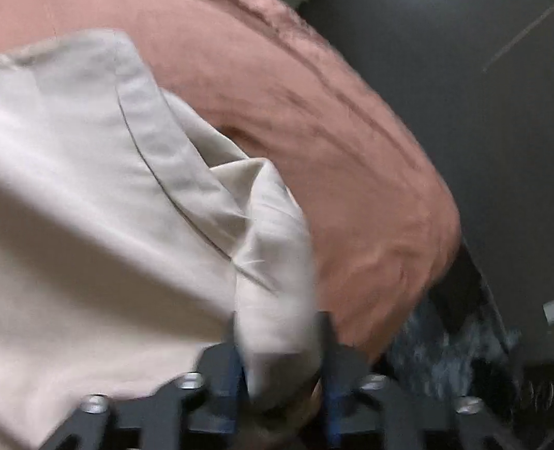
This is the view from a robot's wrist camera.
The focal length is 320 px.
Input: Is the point at (468,246) further away from the camera than the point at (500,358)?
a. Yes b. No
Output: a
Input: What's the distance from my viewpoint to the point at (323,305)?
a. 56.6cm b. 27.3cm
Output: b
Input: From the camera, how far is the point at (524,294)?
a. 69.0cm b. 108.4cm c. 170.3cm d. 43.9cm
Output: b
Input: I'd like to know the distance between the point at (500,358) and the point at (268,87).
a. 199.4cm b. 288.4cm c. 137.8cm
Output: c
Input: Let me know the depth of the point at (431,121).
a. 120.7cm b. 200.6cm
Output: a
Input: Which is further into the scene, the point at (268,87) or the point at (339,230)?
a. the point at (339,230) b. the point at (268,87)
Output: b
